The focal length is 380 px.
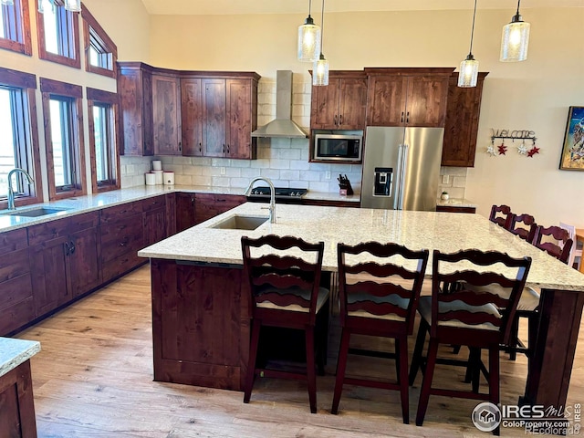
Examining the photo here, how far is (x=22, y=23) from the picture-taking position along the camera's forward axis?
3342mm

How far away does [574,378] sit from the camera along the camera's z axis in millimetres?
2615

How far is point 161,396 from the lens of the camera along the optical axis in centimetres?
230

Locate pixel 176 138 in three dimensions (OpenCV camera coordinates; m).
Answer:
(-1.62, -1.14, 5.30)

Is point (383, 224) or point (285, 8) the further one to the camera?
point (285, 8)

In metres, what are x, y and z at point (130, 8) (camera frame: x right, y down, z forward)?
(-2.15, -2.79, 5.00)

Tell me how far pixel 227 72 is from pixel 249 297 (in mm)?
3887

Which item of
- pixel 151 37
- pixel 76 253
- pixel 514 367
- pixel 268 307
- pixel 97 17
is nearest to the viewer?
pixel 268 307

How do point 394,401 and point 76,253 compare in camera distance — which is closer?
point 394,401

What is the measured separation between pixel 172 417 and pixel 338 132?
13.4ft

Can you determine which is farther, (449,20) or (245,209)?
(449,20)

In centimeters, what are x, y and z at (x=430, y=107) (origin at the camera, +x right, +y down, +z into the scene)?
(166, -135, 453)

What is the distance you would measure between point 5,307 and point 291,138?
3851 mm

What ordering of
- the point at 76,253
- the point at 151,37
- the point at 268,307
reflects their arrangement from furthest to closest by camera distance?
the point at 151,37
the point at 76,253
the point at 268,307

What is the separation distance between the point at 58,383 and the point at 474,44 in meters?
5.63

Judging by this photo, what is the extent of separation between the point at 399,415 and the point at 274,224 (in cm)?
155

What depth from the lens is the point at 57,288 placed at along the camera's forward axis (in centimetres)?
328

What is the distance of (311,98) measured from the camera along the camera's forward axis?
5.00m

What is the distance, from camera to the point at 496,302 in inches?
73.4

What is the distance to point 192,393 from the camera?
7.64 ft

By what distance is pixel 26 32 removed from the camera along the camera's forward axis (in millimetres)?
3385

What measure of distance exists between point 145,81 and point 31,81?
63.9 inches

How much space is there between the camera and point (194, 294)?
231 centimetres
